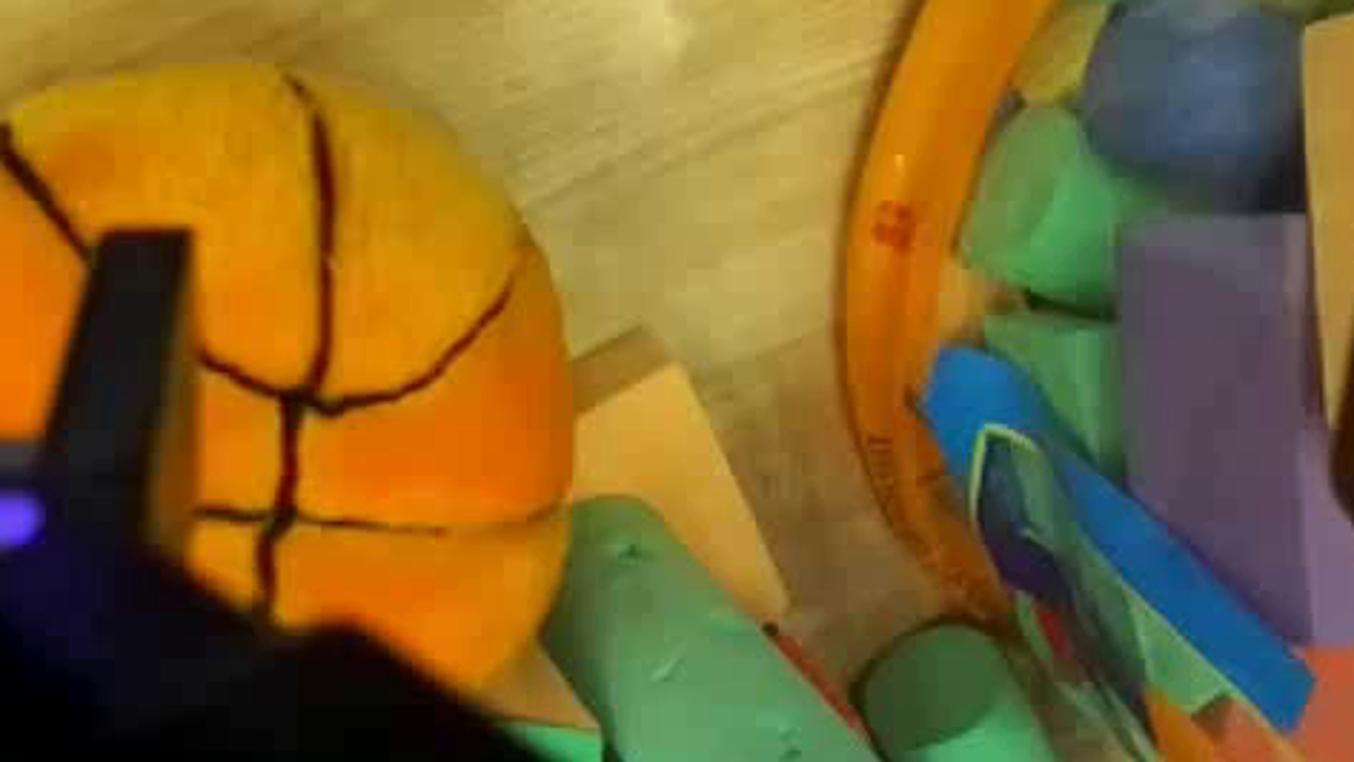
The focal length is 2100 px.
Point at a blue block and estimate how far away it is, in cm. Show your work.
Position in the image: (1197, 61)
Endpoints: (1165, 190), (1251, 0)
Span in pixels = sqrt((1251 - 1165)**2 + (190 - 0)**2) = 209 px
Actual span ~ 4.0 cm
Distance = focal length * actual span / span in pixels = 2100 * 4.0 / 209 = 40.2 cm
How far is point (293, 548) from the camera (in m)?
0.345
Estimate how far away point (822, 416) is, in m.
0.501
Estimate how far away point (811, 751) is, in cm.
37.6
